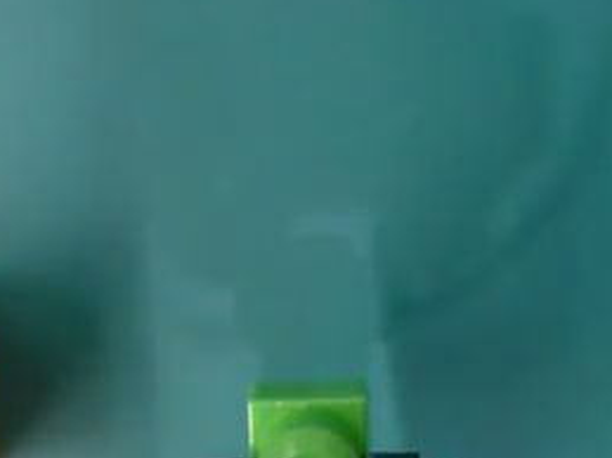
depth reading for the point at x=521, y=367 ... 333 mm
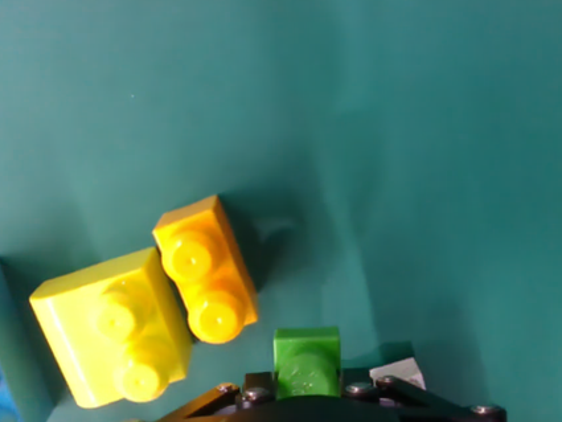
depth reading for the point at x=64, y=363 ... 310 mm
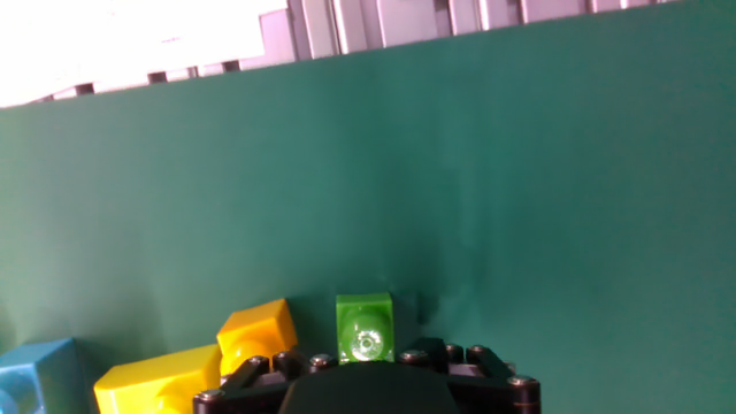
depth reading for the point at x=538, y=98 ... 294 mm
